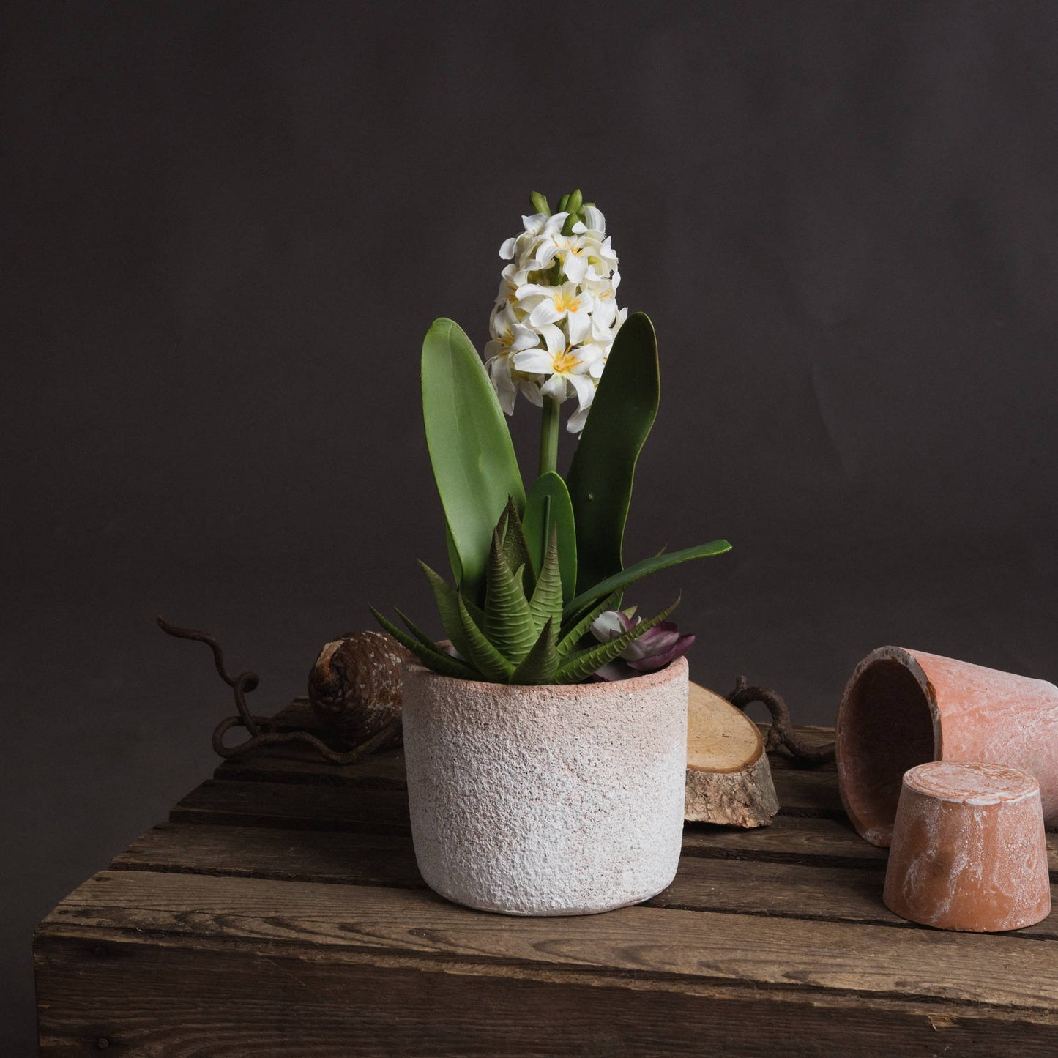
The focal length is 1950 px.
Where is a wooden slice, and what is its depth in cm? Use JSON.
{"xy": [725, 765], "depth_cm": 95.7}
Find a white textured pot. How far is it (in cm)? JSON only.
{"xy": [546, 789], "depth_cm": 82.5}
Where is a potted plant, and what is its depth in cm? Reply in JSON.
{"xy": [547, 604], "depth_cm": 83.5}
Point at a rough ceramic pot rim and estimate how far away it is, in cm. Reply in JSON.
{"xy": [537, 689], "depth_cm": 82.1}
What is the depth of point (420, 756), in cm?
84.6
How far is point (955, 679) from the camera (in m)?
0.922
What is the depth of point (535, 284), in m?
0.851
